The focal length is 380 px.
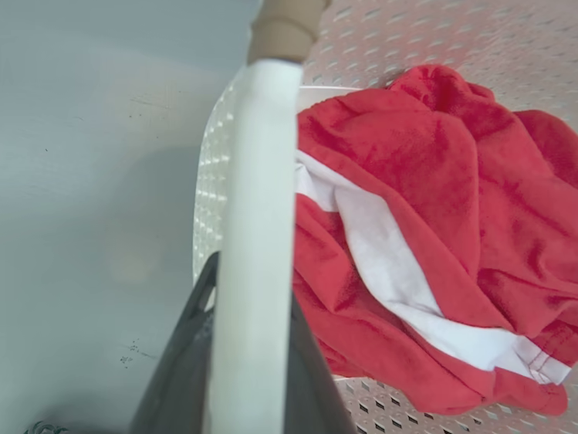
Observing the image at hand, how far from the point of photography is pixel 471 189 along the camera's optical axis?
16.7cm

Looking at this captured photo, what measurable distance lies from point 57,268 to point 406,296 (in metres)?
0.29

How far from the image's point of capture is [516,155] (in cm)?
17.8

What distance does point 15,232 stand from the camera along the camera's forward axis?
0.30 m

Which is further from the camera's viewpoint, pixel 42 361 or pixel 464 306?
pixel 42 361

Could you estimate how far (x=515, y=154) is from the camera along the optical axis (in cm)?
17.8

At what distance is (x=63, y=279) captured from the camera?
31.5 centimetres

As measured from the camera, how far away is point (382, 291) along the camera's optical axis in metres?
0.17

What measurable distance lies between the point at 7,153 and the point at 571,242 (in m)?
0.39

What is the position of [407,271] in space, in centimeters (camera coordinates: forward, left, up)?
(17.6, -5.2, -2.4)

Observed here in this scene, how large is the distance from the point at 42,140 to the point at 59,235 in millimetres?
86

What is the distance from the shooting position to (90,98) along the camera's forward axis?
1.032ft

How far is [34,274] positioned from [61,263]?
0.03 m

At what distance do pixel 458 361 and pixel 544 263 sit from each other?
55 millimetres

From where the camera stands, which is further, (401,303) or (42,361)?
(42,361)

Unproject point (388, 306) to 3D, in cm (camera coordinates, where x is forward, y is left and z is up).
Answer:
(17.1, -4.3, -3.9)

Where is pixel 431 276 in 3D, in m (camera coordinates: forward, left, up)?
(0.173, -0.061, -0.026)

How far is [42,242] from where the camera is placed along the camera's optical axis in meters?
0.31

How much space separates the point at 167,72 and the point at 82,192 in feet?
0.44

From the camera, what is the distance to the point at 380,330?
17.8 cm
